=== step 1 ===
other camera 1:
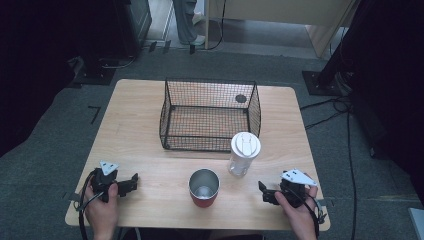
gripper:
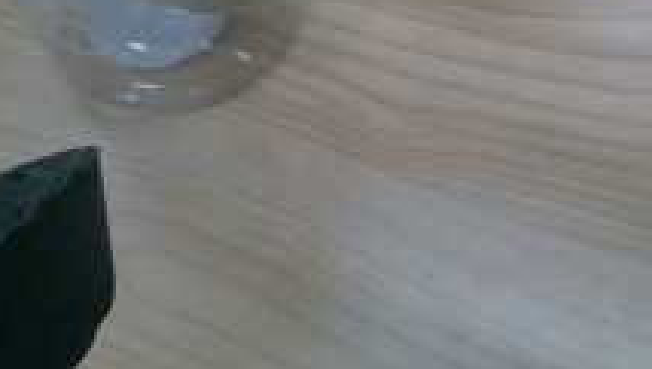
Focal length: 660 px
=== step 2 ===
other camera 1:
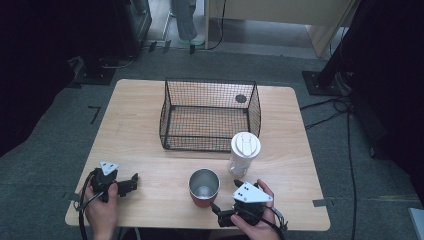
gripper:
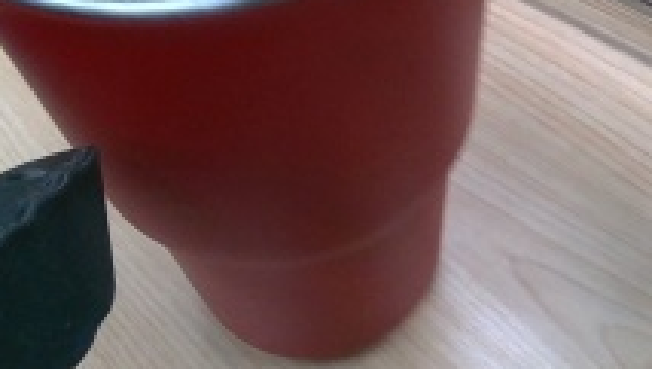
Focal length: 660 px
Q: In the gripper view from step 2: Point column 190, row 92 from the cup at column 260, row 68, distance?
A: 1.0 cm
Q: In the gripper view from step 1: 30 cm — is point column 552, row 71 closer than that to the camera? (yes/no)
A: yes
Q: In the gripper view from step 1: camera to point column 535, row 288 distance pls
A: I'd estimate 14.3 cm.
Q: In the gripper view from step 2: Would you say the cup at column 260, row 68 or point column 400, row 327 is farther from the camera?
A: Point column 400, row 327, by depth.
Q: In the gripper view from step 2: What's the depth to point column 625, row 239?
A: Close to 19.2 cm.
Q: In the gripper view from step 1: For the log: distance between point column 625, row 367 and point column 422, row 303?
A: That's roughly 4.3 cm.
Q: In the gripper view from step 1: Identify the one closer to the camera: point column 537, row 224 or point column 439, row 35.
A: It's point column 537, row 224.
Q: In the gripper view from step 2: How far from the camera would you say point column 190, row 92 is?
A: About 8.3 cm.
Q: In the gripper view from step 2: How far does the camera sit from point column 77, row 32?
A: It's roughly 7.6 cm from the lens.
